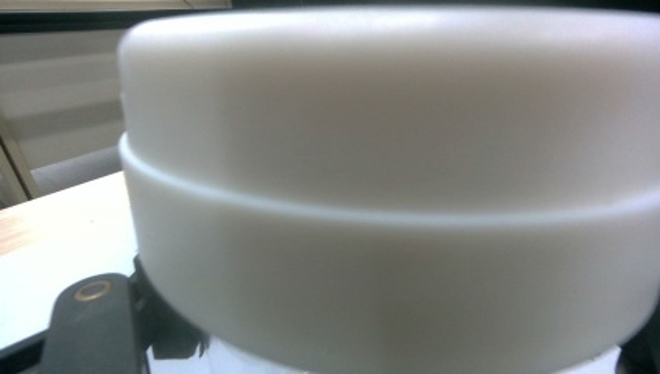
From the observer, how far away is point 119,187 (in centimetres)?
31.9

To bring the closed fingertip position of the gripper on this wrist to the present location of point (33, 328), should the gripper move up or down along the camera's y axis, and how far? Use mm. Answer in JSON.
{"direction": "down", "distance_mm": 63}

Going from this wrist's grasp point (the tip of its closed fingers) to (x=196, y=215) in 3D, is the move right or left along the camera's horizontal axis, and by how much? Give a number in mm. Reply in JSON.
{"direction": "left", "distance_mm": 34}

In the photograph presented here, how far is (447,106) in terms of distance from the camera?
5.0 cm

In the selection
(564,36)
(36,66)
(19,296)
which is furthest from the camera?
(36,66)

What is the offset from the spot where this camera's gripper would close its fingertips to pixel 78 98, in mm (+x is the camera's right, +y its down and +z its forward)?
(-857, -305, 1015)

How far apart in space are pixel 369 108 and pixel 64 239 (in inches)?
10.03

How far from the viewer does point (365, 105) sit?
5.1 cm

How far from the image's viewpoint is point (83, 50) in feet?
3.553

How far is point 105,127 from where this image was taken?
1227 millimetres

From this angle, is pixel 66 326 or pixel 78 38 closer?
pixel 66 326

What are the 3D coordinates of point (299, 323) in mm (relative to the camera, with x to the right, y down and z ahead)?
(-6, 24, 60)

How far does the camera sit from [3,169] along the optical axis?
105.3cm

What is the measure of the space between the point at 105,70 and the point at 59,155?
0.330 meters

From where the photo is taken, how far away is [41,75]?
3.383ft

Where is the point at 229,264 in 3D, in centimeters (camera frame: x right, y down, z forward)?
(-1.9, 1.4, 6.2)

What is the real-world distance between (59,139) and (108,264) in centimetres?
123.5

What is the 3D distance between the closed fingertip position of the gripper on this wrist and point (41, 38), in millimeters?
1319

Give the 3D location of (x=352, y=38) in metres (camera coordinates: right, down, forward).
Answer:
(0.003, -0.022, 0.050)

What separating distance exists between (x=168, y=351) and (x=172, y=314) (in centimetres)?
1.0

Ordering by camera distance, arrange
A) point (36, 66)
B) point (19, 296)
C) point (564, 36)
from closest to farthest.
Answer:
point (564, 36) < point (19, 296) < point (36, 66)

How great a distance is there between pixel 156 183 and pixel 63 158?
1432 mm

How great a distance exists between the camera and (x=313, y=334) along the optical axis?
6.0 centimetres

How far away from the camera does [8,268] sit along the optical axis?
0.199 meters

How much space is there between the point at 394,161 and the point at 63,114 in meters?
1.413

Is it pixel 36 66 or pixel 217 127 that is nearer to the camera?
pixel 217 127

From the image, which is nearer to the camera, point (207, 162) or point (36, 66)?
point (207, 162)
